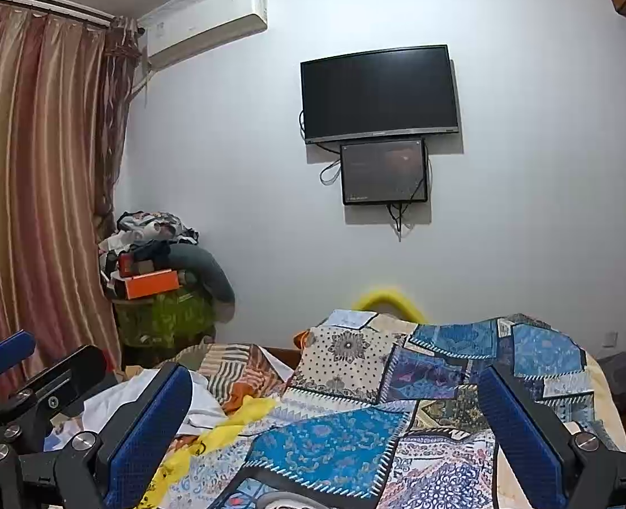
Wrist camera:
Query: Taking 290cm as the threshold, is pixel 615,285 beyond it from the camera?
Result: no
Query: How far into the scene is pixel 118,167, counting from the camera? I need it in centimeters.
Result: It's 208.9cm away.
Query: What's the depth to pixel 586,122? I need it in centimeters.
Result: The camera is 119.9cm from pixel 586,122.
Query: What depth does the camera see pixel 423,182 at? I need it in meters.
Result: I'd estimate 1.476m.
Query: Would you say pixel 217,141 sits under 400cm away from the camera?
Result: yes
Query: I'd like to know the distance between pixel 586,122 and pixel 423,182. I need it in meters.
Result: It's about 0.908m.
